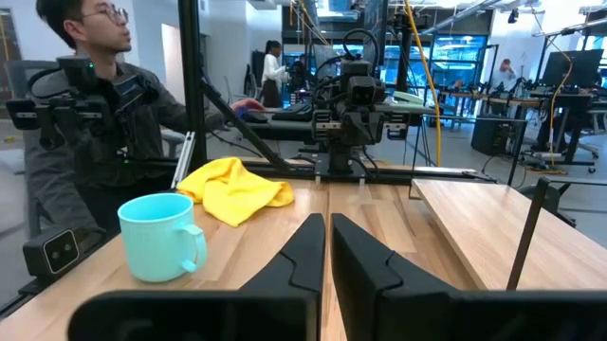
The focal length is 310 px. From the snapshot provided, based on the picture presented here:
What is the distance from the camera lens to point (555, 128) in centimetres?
379.3

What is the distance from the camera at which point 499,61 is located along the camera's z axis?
464.4 cm

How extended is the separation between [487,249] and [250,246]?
0.33 meters

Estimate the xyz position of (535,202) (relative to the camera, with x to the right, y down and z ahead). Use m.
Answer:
(0.191, 0.024, 0.249)

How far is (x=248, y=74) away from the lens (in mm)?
5057

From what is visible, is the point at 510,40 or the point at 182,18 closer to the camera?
the point at 182,18

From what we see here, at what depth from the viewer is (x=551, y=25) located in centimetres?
427.9

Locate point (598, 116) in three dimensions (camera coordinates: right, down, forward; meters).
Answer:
(3.878, -0.733, 3.976)

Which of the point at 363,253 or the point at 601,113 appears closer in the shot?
the point at 363,253

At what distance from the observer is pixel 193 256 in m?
0.36

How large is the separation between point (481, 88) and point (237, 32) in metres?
3.89

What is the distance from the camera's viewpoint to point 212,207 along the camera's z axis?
57.1cm

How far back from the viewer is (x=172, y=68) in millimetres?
5155

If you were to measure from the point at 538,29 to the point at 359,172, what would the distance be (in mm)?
5295

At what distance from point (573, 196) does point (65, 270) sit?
147.91 inches

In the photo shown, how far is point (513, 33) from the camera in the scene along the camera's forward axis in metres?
4.59

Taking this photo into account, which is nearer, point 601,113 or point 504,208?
point 504,208

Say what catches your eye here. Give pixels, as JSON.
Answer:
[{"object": "person", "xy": [150, 106]}]
